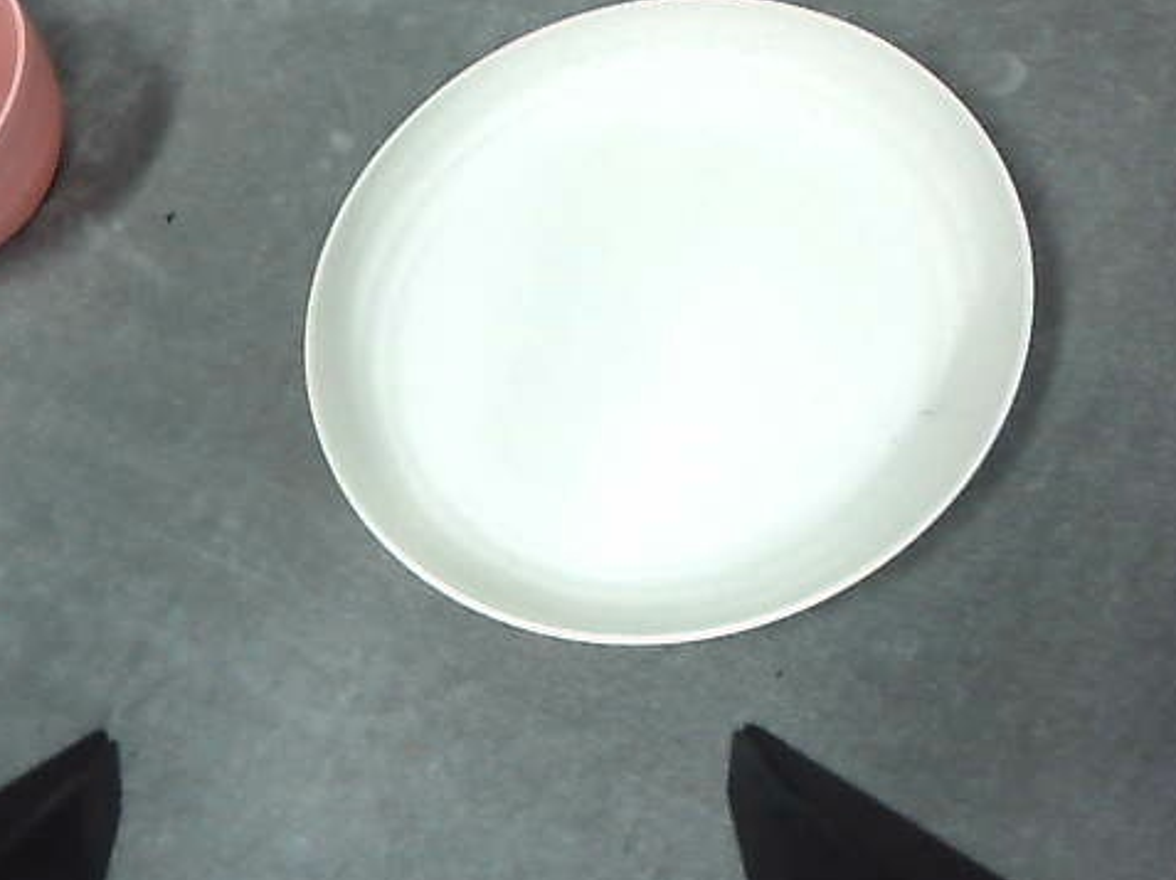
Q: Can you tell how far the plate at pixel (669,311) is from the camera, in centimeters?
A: 33.8 centimetres
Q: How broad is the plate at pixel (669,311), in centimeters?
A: 20.2 centimetres
